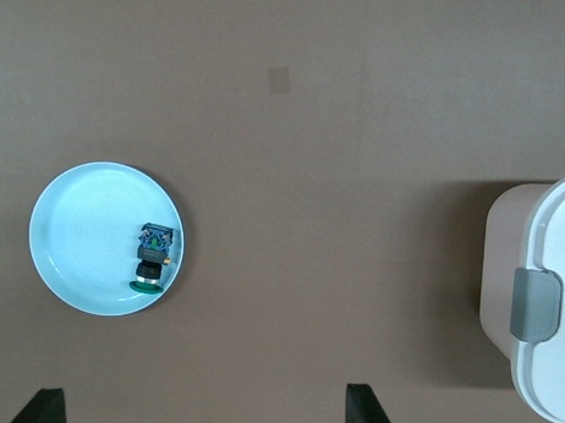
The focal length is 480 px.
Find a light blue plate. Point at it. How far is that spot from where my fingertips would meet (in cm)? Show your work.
Where the fingertips would meet: at (208, 394), depth ≈ 16.4 cm
Light blue plate: at (89, 217), depth ≈ 56.8 cm
Forward = object depth − fingertip depth = 56.8 − 16.4 = 40.4 cm
Right of the fingertips ≈ -16.8 cm
Down from the fingertips ≈ -6.1 cm
Straight-line distance = √(forward² + right² + down²) = √(40.4² + (-16.8)² + (-6.1)²) = 44.2 cm
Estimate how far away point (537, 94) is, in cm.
52.8
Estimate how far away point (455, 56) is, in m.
0.526
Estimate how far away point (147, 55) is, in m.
0.540
